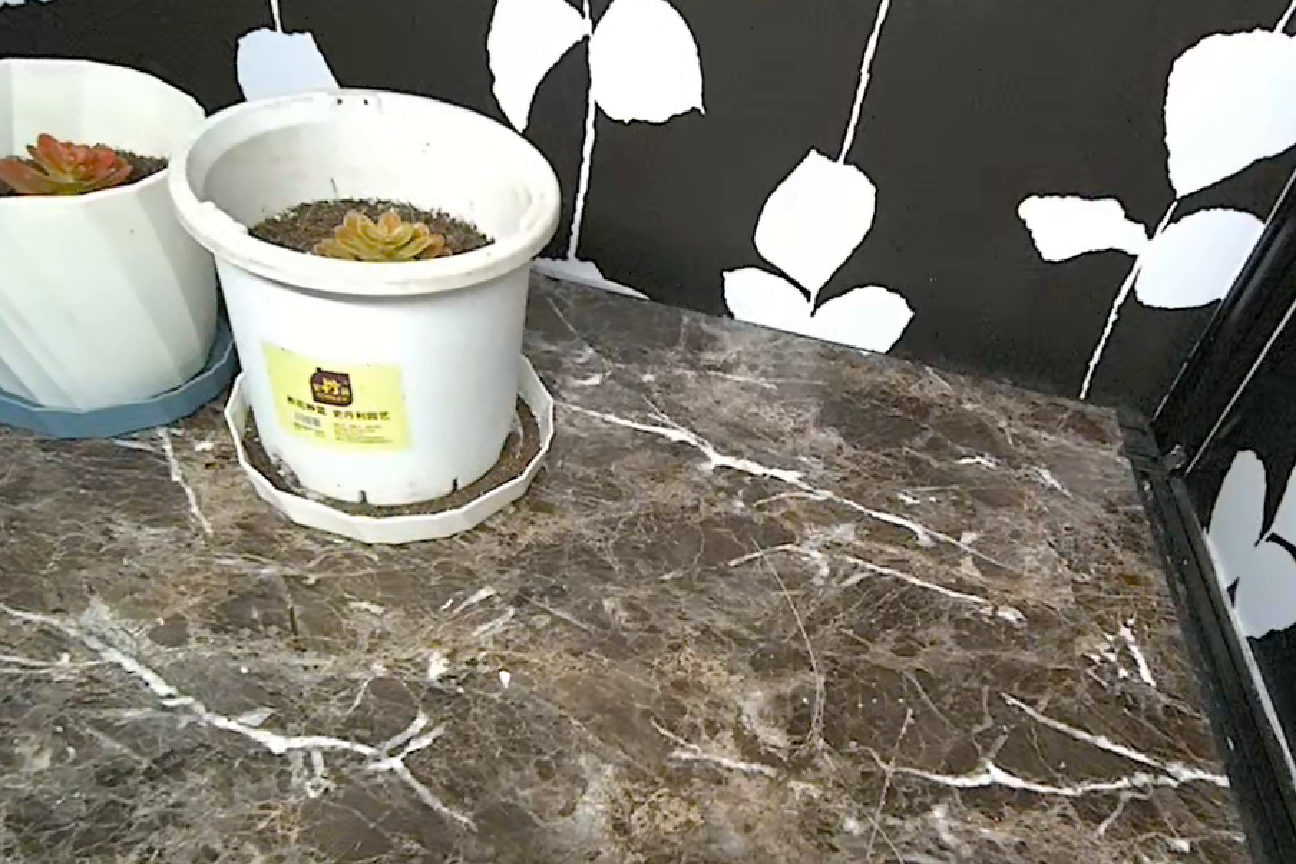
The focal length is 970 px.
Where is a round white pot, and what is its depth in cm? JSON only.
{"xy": [373, 347], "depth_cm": 42.4}
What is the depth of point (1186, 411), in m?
0.725
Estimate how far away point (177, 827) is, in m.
0.364
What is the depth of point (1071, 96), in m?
0.610
